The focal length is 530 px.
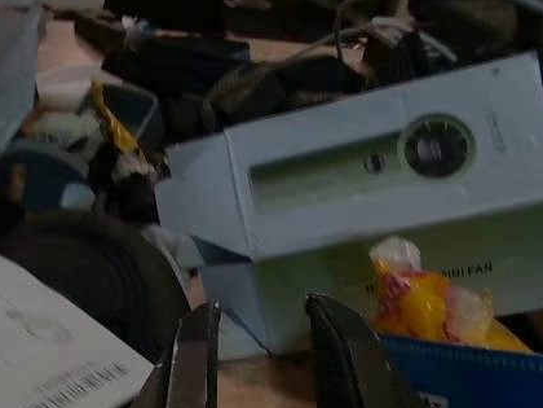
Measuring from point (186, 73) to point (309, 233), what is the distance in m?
0.269

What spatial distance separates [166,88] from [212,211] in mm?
233

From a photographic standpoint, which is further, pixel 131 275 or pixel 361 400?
pixel 131 275

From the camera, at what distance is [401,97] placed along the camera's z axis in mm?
313

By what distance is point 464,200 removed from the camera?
0.986 feet

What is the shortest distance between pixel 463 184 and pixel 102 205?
9.31 inches

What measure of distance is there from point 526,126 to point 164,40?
36.2cm

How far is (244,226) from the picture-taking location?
0.316m

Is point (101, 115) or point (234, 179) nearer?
point (234, 179)

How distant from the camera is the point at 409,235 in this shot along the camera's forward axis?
301 millimetres

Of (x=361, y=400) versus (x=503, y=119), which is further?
(x=503, y=119)

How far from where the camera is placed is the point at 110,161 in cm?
39.0

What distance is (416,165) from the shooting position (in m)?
0.308

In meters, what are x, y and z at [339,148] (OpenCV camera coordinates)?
(0.039, -0.032, 0.314)

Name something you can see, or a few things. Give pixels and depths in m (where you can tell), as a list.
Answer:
- yellow-red wrapper (431, 305): 0.243 m
- barcode (76, 390)
- pale cardboard box (379, 183): 0.309 m

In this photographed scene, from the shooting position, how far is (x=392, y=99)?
0.313m

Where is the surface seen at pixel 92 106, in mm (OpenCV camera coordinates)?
(-162, -88, 471)

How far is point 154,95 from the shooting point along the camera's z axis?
0.508m
